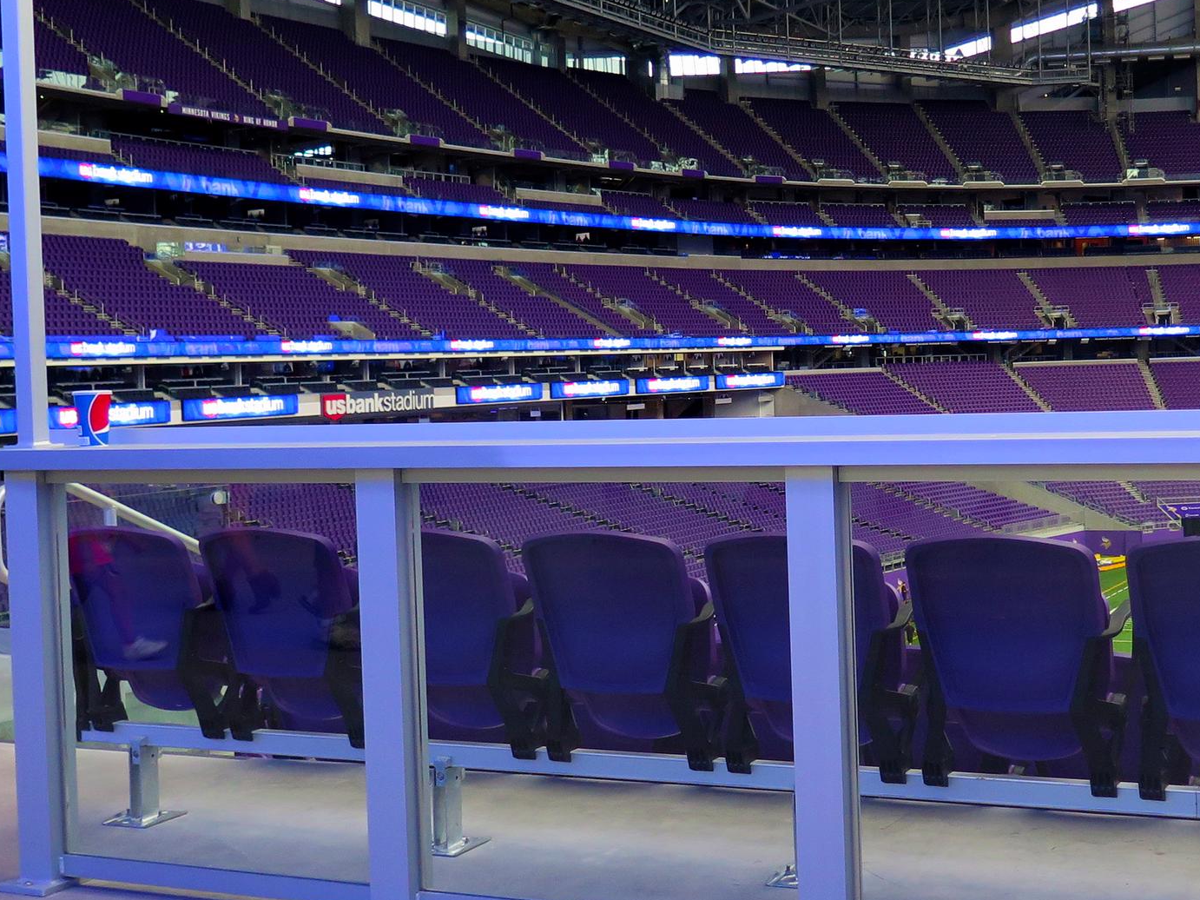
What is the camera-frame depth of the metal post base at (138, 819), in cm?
405.1
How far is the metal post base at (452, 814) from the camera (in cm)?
369.5
